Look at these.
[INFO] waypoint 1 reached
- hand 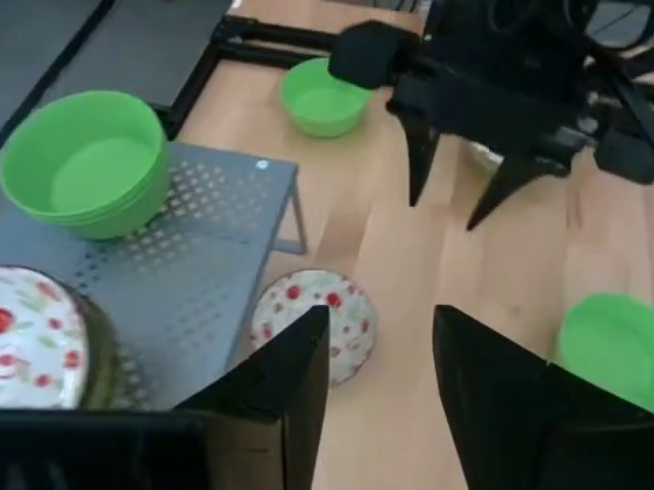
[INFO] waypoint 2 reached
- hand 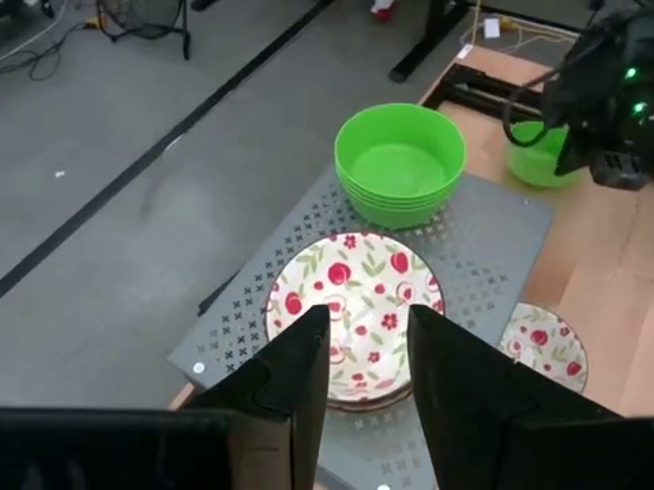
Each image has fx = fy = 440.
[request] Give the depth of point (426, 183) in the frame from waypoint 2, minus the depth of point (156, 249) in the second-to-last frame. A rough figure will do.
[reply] 3 inches
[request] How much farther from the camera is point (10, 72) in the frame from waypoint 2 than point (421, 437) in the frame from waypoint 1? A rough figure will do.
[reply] 75 inches
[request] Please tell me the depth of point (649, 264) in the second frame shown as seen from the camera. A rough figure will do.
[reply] About 23 inches
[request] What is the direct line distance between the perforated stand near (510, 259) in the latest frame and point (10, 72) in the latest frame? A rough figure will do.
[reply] About 111 inches
